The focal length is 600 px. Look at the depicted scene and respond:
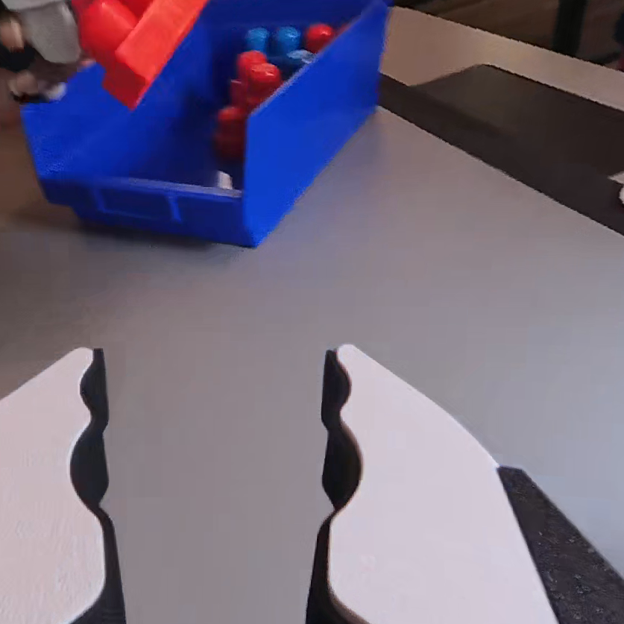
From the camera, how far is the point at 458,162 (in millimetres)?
548

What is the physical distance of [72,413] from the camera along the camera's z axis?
3.81 inches

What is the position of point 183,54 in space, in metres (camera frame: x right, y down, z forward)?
(-0.140, -0.261, 0.651)

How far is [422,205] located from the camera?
501 mm

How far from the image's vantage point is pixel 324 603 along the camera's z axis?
0.07m

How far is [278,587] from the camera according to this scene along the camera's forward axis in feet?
0.83

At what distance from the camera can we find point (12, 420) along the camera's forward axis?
0.306ft

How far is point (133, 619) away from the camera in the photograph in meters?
0.24

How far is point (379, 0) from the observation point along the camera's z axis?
570 mm

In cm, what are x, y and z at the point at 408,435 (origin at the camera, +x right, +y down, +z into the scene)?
(1.5, 2.1, 10.1)

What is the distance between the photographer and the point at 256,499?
0.29m
